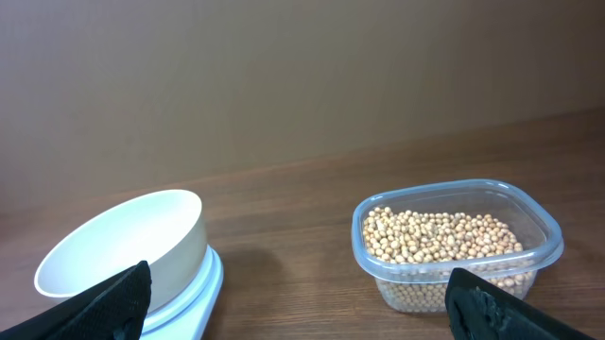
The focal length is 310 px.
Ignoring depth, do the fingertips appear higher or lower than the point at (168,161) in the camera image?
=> The fingertips are lower in the camera image.
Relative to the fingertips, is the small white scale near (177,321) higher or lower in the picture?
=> The small white scale near (177,321) is lower in the picture.
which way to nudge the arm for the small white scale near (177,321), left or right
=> For the small white scale near (177,321), it's left.
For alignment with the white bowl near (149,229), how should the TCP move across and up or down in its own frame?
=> The in-plane displacement from the gripper axis to the white bowl near (149,229) amounts to 19.6 centimetres left and 16.5 centimetres down.
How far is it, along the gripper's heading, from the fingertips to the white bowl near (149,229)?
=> Around 25.5 centimetres to go.
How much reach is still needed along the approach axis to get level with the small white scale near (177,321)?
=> Around 14.0 centimetres to go.
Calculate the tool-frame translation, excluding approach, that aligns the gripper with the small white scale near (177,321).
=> The gripper should go 12.2 centimetres left and 19.2 centimetres down.
